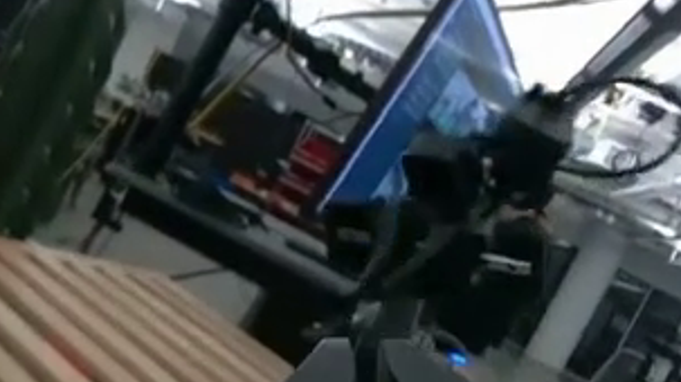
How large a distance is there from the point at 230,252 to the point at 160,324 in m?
0.832

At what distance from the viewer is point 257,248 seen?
1.224 meters

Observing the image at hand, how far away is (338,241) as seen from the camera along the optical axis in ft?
1.944

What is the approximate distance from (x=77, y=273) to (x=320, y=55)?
106.6 centimetres

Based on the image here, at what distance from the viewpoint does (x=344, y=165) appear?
3.462ft

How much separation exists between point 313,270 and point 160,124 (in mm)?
389

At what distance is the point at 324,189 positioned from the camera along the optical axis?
3.465 ft

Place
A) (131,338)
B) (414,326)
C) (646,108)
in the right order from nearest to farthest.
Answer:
(131,338)
(414,326)
(646,108)

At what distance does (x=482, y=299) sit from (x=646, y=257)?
4671mm

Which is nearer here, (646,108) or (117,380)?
(117,380)

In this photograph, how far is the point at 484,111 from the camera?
53.46 inches

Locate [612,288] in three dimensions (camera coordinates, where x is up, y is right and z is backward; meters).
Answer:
(-0.641, 1.757, -4.783)

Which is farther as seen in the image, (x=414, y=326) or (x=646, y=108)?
(x=646, y=108)

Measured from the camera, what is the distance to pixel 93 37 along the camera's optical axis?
1.596 ft

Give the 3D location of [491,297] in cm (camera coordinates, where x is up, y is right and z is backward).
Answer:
(-7.9, 10.9, -53.4)

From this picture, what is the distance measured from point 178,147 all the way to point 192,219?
0.554 feet

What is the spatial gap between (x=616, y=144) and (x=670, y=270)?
88.2cm

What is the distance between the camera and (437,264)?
1.765 ft

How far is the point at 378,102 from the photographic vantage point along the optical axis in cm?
106.9

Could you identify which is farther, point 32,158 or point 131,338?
point 32,158

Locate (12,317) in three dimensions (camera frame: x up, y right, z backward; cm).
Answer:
(-5.5, -14.2, -30.4)

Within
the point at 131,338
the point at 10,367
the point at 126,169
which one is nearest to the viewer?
the point at 10,367

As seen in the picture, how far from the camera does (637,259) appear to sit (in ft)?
15.759
